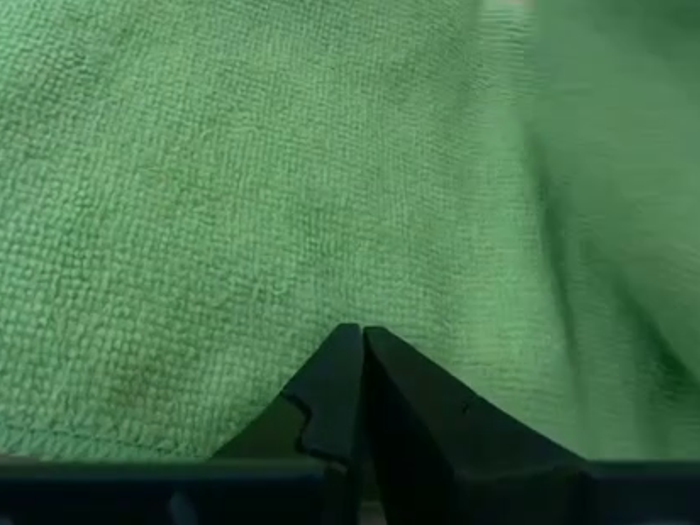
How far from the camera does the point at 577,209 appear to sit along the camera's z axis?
14.0 centimetres

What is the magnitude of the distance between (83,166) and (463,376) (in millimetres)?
87

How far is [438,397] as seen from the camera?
0.075 meters

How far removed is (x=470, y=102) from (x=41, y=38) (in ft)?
0.340

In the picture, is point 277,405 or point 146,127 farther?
point 146,127

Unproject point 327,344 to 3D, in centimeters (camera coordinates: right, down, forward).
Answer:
(-0.4, 1.4, 9.5)

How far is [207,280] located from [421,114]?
2.86 inches

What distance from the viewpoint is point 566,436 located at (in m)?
0.121

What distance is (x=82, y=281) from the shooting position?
0.093 meters

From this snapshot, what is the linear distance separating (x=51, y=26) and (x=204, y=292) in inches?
2.51

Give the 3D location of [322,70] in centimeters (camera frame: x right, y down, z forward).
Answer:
(-0.7, -4.7, 13.4)

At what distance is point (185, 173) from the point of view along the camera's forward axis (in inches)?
4.27

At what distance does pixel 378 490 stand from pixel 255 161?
70mm

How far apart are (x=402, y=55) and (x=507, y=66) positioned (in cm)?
3.2

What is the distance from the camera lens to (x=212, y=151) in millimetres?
113

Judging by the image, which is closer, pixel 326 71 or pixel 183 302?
pixel 183 302

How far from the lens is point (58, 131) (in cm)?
10.1

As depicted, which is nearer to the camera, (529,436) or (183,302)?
(529,436)

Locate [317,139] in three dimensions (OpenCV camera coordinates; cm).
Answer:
(-0.8, -2.8, 12.6)

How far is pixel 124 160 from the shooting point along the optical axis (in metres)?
0.104

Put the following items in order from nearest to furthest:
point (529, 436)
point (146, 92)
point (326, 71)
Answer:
1. point (529, 436)
2. point (146, 92)
3. point (326, 71)

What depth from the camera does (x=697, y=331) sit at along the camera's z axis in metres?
0.129

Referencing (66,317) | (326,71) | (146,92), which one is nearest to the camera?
(66,317)
